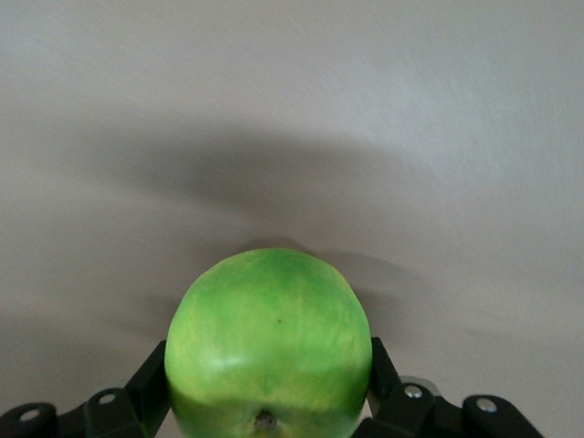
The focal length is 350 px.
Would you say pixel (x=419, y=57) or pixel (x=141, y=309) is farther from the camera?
Pixel (x=141, y=309)
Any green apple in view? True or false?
True
